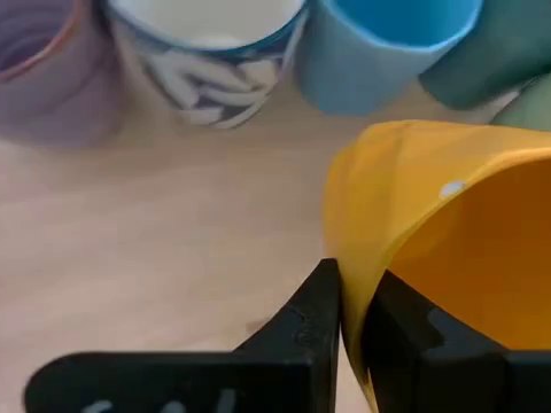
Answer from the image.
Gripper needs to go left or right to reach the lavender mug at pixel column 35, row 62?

left

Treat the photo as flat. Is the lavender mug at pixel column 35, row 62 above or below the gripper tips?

Above.

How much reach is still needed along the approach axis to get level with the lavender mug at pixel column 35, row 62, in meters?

0.036

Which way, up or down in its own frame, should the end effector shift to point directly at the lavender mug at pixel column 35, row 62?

up

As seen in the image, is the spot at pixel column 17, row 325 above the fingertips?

No.

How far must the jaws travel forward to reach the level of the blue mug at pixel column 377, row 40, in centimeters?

8.9

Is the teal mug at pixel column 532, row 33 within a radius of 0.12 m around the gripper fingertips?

No.

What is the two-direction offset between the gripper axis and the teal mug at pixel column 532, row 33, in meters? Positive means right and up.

[0.103, 0.074]

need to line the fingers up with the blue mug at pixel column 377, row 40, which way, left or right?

right

